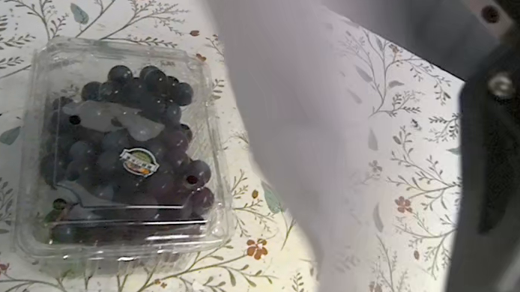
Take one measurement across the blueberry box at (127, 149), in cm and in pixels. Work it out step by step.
True size ≈ 12.9 cm
Edge pixels: (23, 149), (219, 149)
Size in the image = 219 - 23 = 196 px
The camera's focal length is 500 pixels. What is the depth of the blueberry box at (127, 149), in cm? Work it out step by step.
Depth = focal length * true size / size in the image = 500 * 12.9 / 196 = 32.9 cm
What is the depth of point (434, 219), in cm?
49.7
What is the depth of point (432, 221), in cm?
49.4
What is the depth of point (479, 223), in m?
0.107
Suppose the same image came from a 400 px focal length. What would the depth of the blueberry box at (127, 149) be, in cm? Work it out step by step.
Depth = focal length * true size / size in the image = 400 * 12.9 / 196 = 26.3 cm
